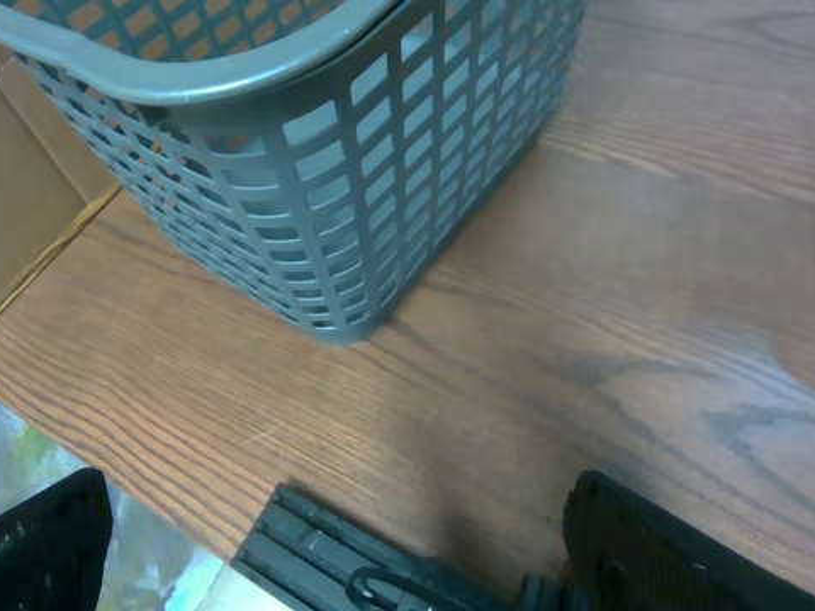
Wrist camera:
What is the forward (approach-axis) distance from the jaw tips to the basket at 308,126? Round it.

Approx. 0.17m.

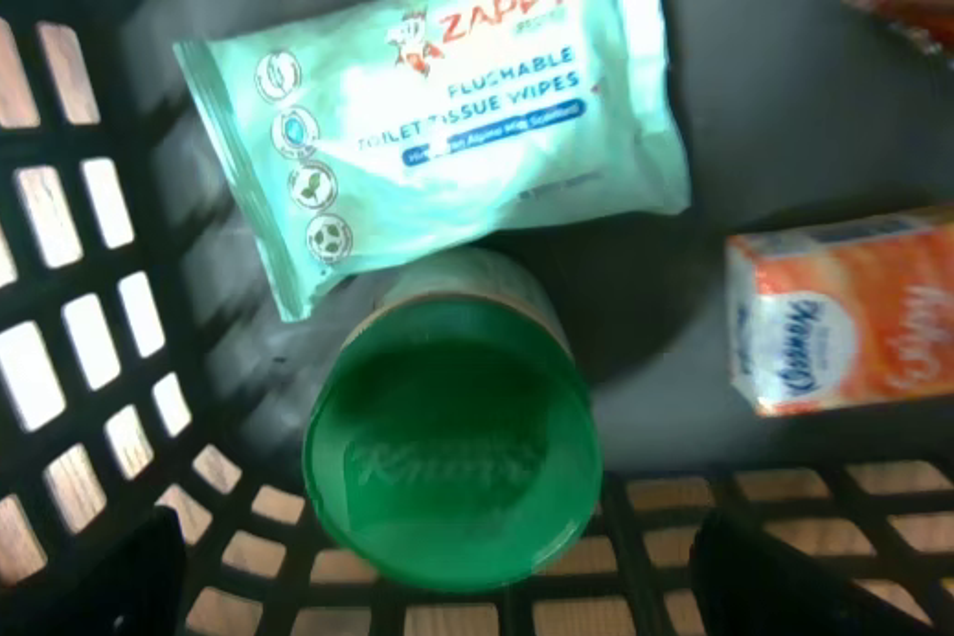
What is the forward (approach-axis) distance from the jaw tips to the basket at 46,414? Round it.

Approx. 0.05m.

